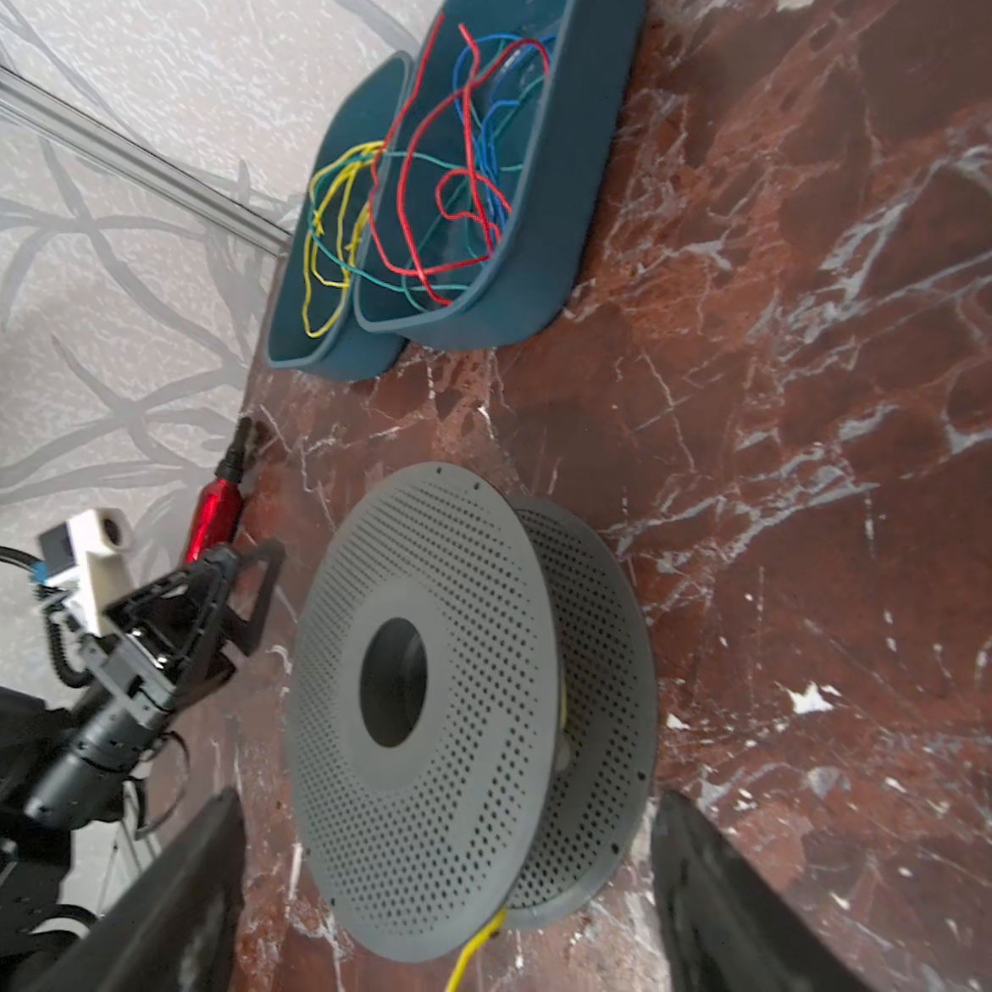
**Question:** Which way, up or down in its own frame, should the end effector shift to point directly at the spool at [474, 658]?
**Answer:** Down

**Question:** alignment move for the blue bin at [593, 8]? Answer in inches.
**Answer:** Right: 3.3 inches, then up: 6.3 inches

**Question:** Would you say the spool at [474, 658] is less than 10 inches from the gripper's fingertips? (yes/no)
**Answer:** Yes

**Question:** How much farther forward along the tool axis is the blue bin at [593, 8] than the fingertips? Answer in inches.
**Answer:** Approximately 12.0 inches

